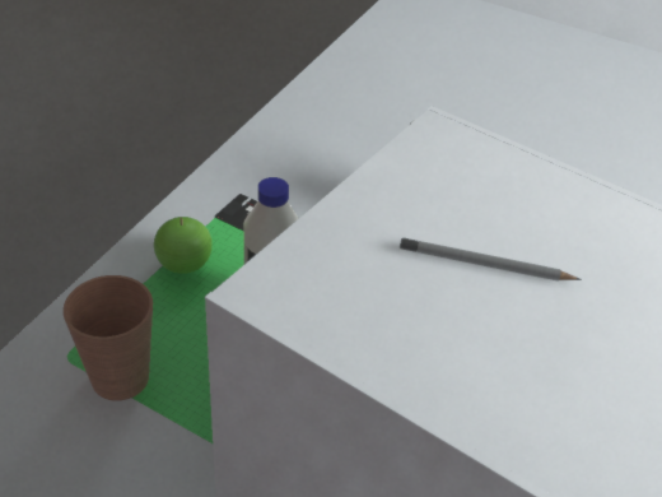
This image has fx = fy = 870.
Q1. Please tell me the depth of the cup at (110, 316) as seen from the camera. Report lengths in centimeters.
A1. 83.4 centimetres.

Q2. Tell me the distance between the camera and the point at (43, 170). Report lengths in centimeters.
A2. 212.3 centimetres.

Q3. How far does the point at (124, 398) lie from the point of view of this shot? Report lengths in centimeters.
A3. 82.9 centimetres.

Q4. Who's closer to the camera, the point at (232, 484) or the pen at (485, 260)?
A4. The pen at (485, 260).

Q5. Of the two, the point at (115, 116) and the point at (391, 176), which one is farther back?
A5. The point at (115, 116).

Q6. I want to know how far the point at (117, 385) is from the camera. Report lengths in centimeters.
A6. 81.0 centimetres.

